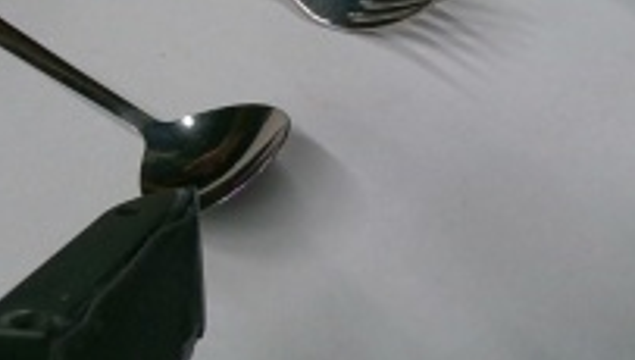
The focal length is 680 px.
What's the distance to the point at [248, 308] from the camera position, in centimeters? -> 15.0 centimeters
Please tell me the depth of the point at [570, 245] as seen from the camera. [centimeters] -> 14.3 centimeters
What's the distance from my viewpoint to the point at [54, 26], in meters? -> 0.225 meters
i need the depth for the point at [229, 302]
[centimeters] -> 15.2 centimeters
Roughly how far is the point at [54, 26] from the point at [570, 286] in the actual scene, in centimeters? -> 17.6 centimeters
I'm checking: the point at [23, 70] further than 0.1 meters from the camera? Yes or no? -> yes
